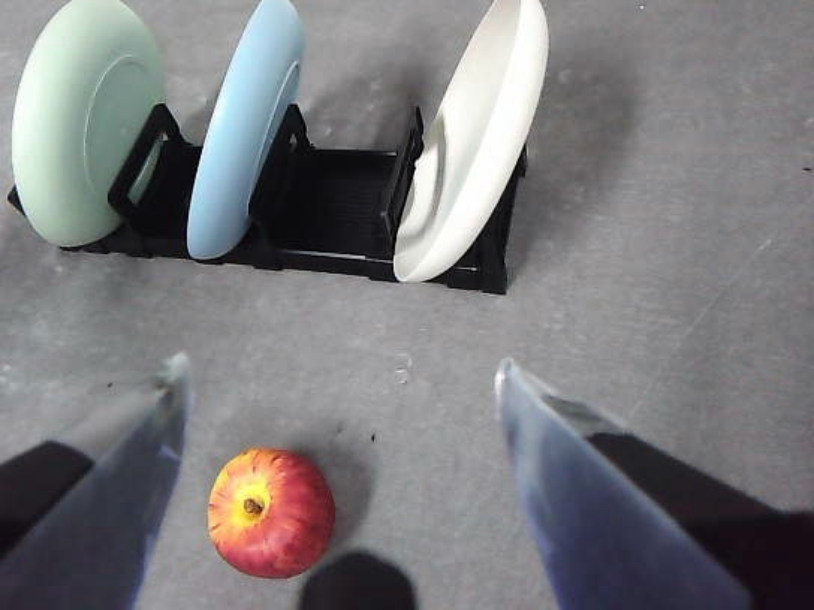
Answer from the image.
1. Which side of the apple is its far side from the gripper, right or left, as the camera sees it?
Left.
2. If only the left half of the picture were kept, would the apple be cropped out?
No.
